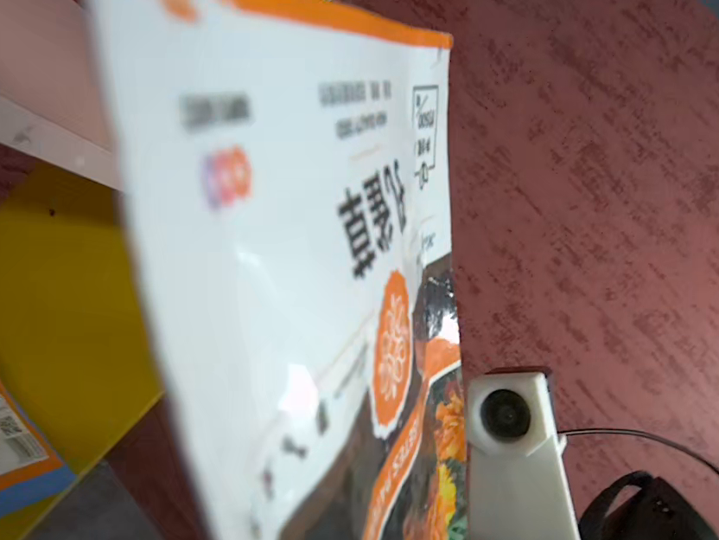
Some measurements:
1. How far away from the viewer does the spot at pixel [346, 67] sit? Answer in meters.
0.076
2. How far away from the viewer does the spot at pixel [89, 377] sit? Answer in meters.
0.491
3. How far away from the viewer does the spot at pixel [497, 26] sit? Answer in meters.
0.800
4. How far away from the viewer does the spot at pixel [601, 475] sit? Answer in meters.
0.697
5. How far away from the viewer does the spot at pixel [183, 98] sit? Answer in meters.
0.046
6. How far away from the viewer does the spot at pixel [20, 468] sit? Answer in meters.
0.437
